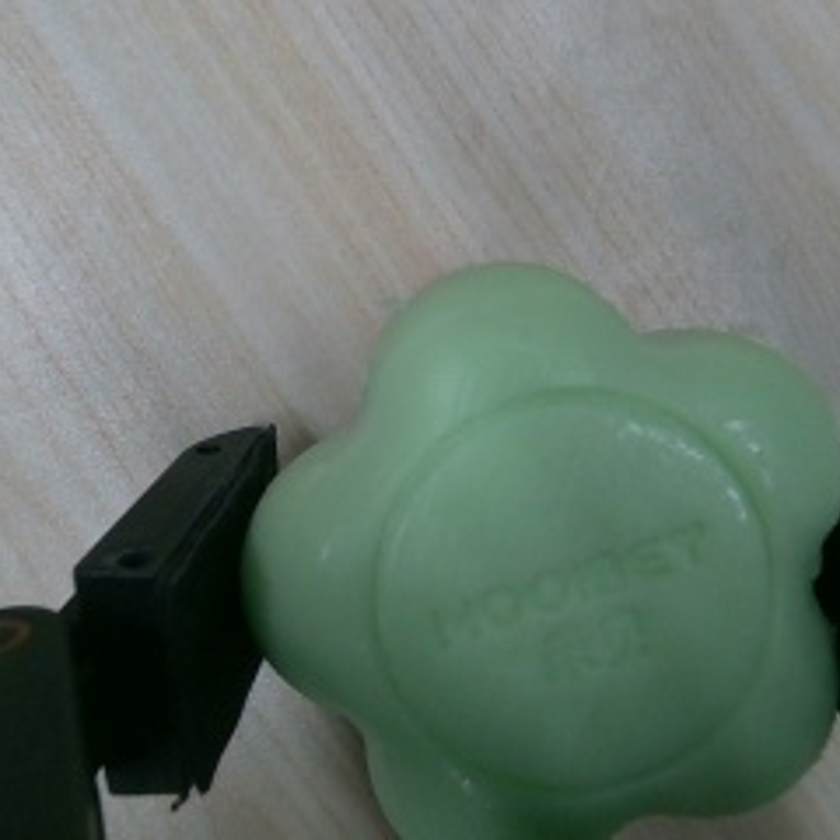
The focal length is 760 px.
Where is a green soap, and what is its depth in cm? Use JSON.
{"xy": [533, 558], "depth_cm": 6.4}
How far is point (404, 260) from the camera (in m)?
0.104
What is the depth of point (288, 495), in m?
0.072
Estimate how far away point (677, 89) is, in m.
0.105
